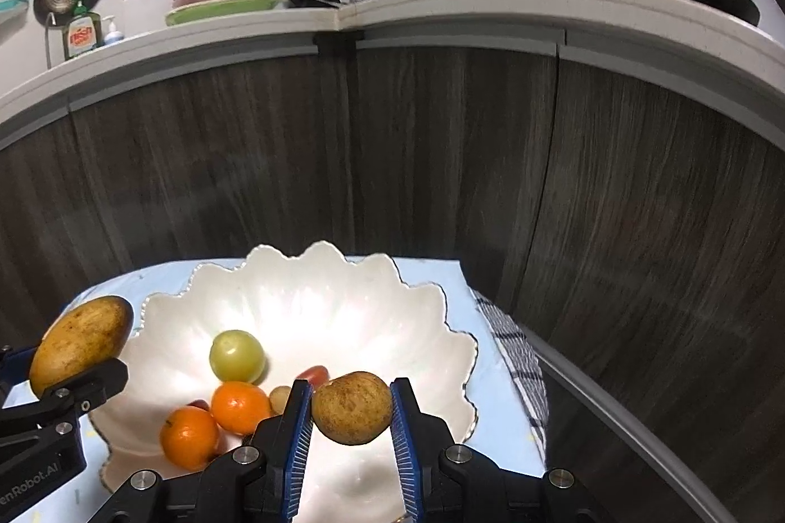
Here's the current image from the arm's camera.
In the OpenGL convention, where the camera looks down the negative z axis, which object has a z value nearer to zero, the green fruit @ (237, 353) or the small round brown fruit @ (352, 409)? the small round brown fruit
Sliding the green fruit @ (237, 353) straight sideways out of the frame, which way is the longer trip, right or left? right
